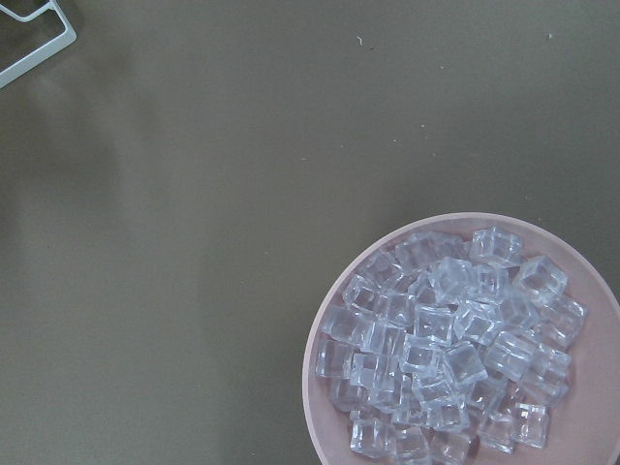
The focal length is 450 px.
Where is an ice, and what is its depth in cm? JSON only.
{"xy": [539, 278], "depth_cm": 29.0}
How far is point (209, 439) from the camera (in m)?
0.36
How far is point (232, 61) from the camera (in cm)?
35.8
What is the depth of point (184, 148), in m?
0.36
